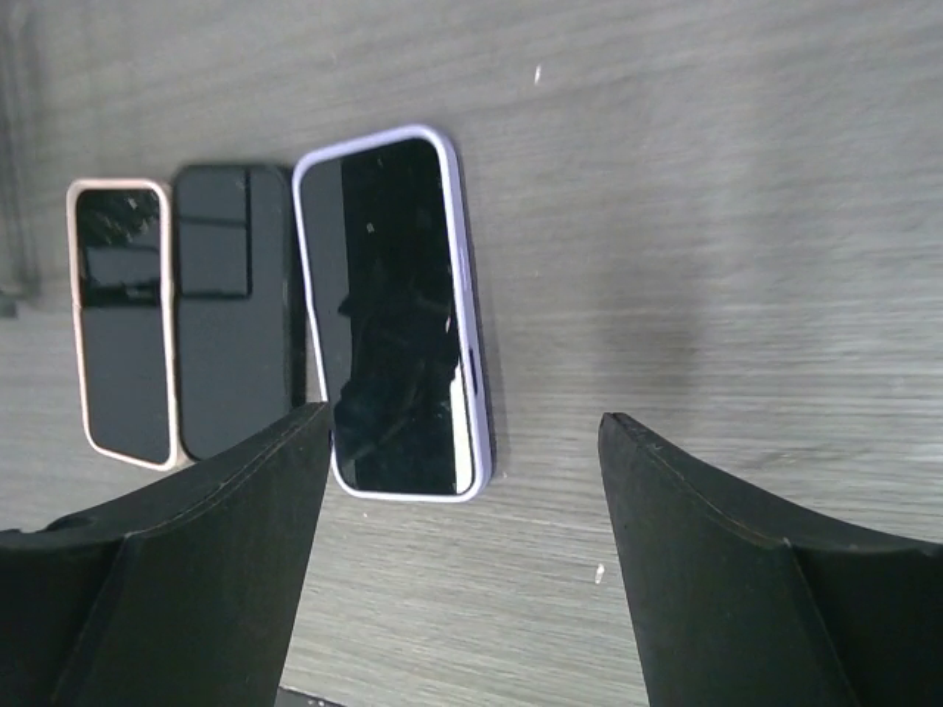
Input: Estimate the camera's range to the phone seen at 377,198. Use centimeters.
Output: I'd say 23 centimeters.
